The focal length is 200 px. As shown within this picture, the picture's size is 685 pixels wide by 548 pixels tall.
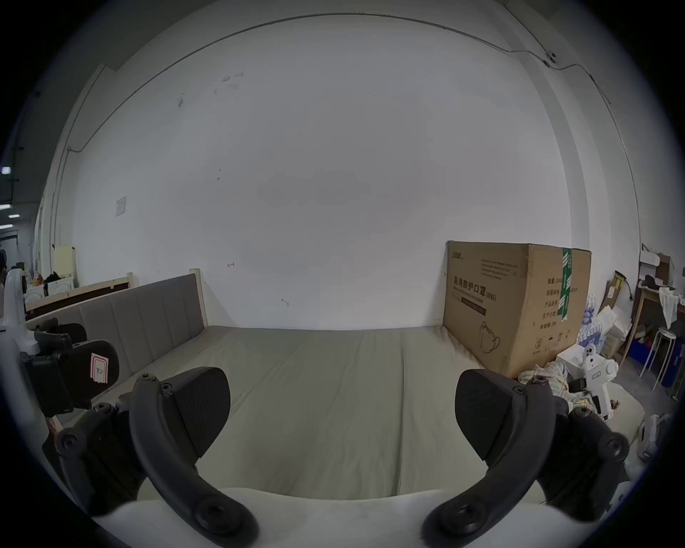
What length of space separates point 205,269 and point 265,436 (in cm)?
107.6

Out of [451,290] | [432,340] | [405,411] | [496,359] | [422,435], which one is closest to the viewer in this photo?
[422,435]

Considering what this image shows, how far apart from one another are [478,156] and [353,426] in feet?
4.778

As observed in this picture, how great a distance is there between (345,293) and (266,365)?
0.544m

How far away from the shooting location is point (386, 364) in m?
0.738

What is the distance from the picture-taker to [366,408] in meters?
0.509

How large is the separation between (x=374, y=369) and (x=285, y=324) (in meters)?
0.613

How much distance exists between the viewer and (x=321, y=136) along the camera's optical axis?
95.1cm

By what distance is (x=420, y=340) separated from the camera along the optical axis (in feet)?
3.006

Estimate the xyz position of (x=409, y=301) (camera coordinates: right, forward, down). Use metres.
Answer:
(0.368, 1.072, 0.148)

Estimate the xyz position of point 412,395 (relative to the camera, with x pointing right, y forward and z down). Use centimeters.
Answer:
(22.1, 54.3, 38.4)

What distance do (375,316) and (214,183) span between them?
4.141 ft

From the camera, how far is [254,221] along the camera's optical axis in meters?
1.041

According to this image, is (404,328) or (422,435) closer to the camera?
(422,435)

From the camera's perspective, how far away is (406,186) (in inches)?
38.43

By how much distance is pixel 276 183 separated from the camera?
1.003 meters

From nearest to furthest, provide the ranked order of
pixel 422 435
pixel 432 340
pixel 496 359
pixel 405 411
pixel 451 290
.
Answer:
pixel 422 435 < pixel 405 411 < pixel 496 359 < pixel 432 340 < pixel 451 290

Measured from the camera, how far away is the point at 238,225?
3.436 feet

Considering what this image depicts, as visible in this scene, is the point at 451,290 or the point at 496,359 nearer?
the point at 496,359

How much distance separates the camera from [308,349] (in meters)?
0.885

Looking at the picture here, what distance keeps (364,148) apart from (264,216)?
25.90 inches

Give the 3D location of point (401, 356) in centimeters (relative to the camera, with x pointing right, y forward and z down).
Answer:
(25.2, 79.4, 34.8)

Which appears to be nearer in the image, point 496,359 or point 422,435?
point 422,435
